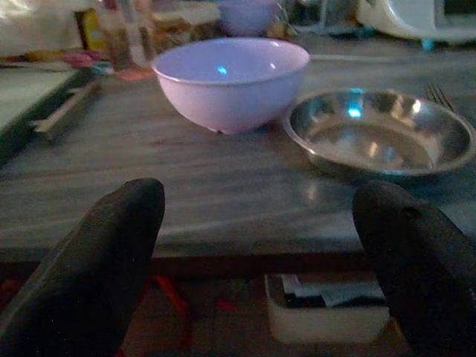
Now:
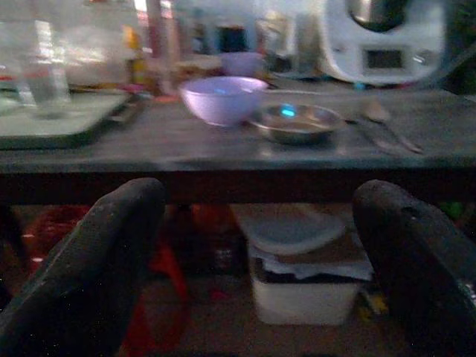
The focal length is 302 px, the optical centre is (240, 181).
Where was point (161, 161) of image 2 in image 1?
hidden
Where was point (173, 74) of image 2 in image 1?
[145, 33]
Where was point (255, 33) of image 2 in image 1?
out of view
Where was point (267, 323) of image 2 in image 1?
[284, 344]
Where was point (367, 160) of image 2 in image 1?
out of view
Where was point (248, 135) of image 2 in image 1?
[282, 160]
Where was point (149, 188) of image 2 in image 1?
on the gripper
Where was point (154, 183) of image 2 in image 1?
on the gripper
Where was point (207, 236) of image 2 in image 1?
hidden
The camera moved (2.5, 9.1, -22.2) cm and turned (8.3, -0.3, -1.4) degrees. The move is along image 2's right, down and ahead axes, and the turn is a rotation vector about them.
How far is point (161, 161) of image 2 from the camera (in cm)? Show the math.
In image 1: hidden, so can't triangulate
Estimated depth ≈ 40.6 cm
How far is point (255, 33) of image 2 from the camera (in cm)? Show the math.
In image 1: out of view, so can't triangulate
Estimated depth ≈ 89.9 cm
